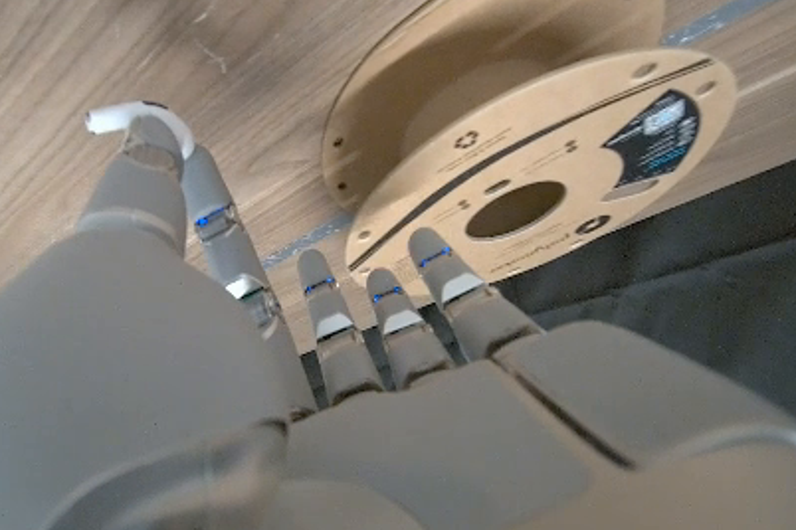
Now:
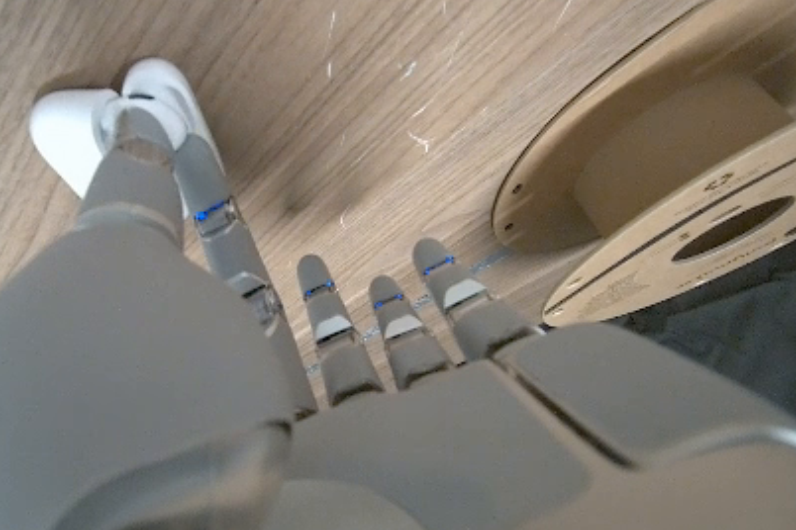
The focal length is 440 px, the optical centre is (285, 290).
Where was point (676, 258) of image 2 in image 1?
[469, 232]
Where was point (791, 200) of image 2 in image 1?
[562, 189]
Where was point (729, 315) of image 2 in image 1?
[567, 321]
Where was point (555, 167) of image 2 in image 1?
[373, 125]
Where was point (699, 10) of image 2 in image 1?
out of view
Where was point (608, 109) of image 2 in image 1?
[413, 69]
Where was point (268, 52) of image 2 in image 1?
out of view
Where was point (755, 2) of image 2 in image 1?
out of view
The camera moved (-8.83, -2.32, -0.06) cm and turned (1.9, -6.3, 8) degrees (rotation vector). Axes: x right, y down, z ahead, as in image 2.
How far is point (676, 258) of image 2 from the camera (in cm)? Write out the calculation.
Match in image 1: (469, 232)
Lens distortion: small
With the camera's turn undone = (469, 232) rotated by (-1.9, 6.3, -8) degrees = (518, 214)
Parallax in x = 518 - 676 = -158 px
Pixels from centre = 518 - 285 = 233 px
Depth = (focal length * move right - pixels from centre * move ahead) / parallax = (440 * (-8.83) - 233 * (-0.06)) / (-158) = (-3885.2 - (-13.98)) / (-158) = -3871.22 / (-158) = 24.5 cm
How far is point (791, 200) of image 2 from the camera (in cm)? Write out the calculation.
Match in image 1: (562, 189)
Lens distortion: small, but non-square pixels can throw off triangulation
Estimated depth ≈ 22.6 cm
